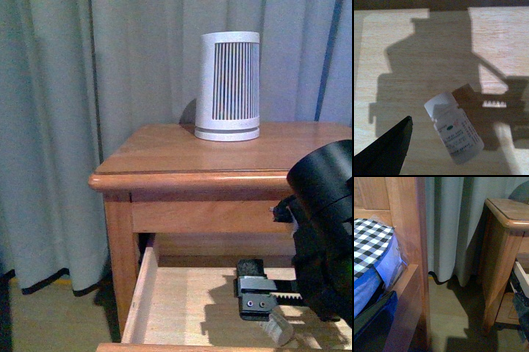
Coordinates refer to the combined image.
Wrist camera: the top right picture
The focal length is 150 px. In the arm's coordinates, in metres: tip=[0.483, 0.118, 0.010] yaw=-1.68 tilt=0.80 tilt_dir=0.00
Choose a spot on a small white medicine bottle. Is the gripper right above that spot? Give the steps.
Small white medicine bottle: pixel (453, 127)
Where the gripper would land: (470, 122)
Offset right in the image: about -0.012 m
Offset up in the image: about -0.003 m
Image right, in the arm's axes = (cos(yaw), sin(yaw)) = (cos(-1.68), sin(-1.68)) = (-0.109, -0.994)
Image up, in the arm's axes = (-sin(yaw), cos(yaw)) = (0.994, -0.109)
Move = offset right * image right + offset up * image up = -0.012 * (-0.109, -0.994) + (-0.003) * (0.994, -0.109) = (-0.002, 0.012) m
Target = tip + move = (0.483, 0.118) + (-0.002, 0.012) = (0.481, 0.130) m
Length of the move = sqrt((-0.002)^2 + 0.012^2) = 0.012 m
Lined up (within 0.02 m)? 0.012 < 0.02, so yes
